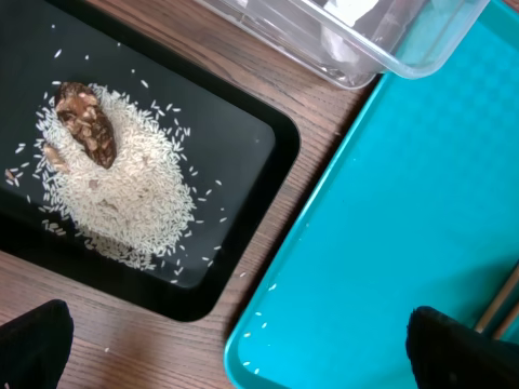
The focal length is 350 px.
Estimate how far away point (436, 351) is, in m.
0.083
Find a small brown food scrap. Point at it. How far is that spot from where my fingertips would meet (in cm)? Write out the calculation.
Where the fingertips would meet: pixel (237, 319), depth ≈ 9.5 cm
Small brown food scrap: pixel (82, 117), depth ≈ 25.6 cm
Ahead = object depth - fingertip depth = 25.6 - 9.5 = 16.1 cm
Right of the fingertips ≈ -11.5 cm
Down from the fingertips ≈ -9.1 cm
Straight-line distance = sqrt(ahead^2 + right^2 + down^2) = sqrt(16.1^2 + (-11.5)^2 + (-9.1)^2) = 21.8 cm
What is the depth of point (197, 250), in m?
0.312
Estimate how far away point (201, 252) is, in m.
0.313
